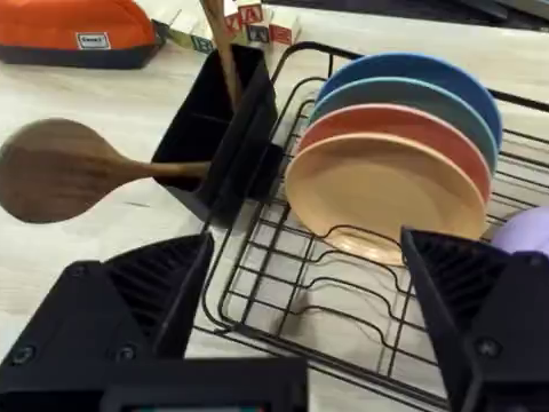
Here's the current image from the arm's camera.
the spot at pixel (499,42) further than 38 inches from cam no
In this picture, how far from the camera is the spot at pixel (381,296) in inches? A rough figure will do. 16
Along the optical axis, what's the offset from the spot at pixel (412,182) to the spot at pixel (256,198) in inches? A rough figure will do. 4
Guess how far the spot at pixel (276,311) is from the lens. Give it in inches. A rough figure will do. 17
